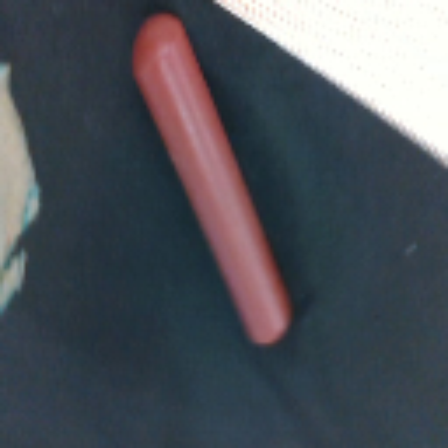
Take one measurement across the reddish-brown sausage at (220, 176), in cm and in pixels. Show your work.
True size: about 1.9 cm
Endpoints: (187, 189), (239, 169)
Size in the image = sqrt((239 - 187)^2 + (189 - 169)^2) = 56 px
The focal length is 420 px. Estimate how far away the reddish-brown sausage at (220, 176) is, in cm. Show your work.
Distance = focal length * true size / size in the image = 420 * 1.9 / 56 = 14.2 cm
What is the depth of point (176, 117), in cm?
13.8
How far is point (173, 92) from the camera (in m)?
0.14
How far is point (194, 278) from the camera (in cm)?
16.9
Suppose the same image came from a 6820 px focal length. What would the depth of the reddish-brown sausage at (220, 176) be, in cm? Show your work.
Distance = focal length * true size / size in the image = 6820 * 1.9 / 56 = 231.4 cm
